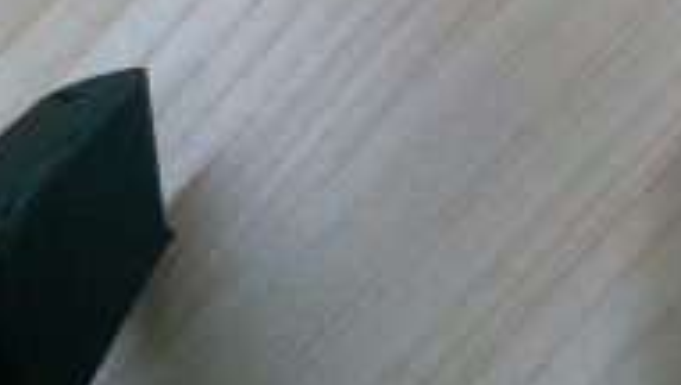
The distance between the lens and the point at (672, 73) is 11.2 cm.
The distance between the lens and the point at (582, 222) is 10.5 cm.
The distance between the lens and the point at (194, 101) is 11.5 cm.
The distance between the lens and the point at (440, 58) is 11.5 cm.
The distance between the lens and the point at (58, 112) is 8.2 cm.
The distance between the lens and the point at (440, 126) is 11.1 cm.
